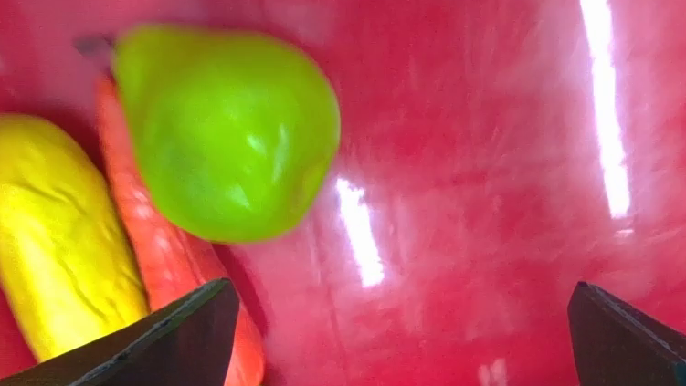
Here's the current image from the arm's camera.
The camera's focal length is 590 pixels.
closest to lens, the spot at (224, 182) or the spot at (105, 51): the spot at (224, 182)
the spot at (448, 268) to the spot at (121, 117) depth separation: 46 millimeters
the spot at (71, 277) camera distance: 232 millimeters
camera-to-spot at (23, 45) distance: 250 millimeters
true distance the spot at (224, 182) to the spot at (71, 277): 81 millimeters
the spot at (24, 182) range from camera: 224 millimeters
